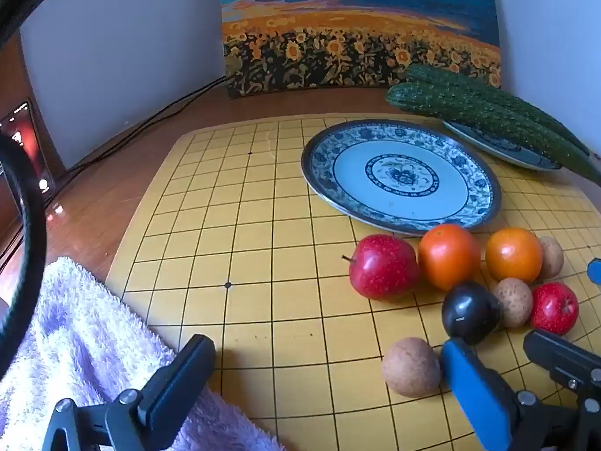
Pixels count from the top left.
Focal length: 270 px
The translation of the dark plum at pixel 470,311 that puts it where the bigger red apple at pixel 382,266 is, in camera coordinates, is 36 millimeters left, 19 millimeters up and 10 millimeters forward.
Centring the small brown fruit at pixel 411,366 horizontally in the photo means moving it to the left.
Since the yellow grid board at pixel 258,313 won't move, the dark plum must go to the left in the image to meet it.
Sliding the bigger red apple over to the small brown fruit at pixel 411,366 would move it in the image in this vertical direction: down.
